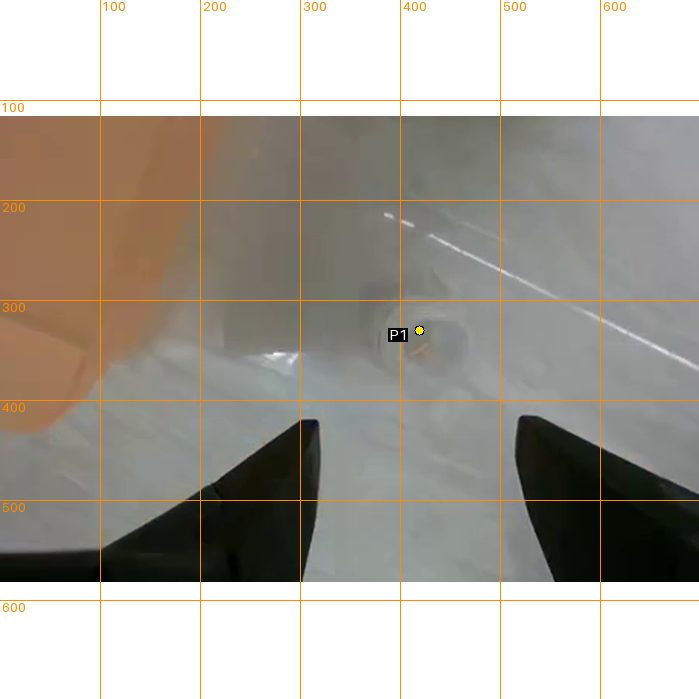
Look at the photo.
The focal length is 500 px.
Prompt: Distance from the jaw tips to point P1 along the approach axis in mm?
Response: 114

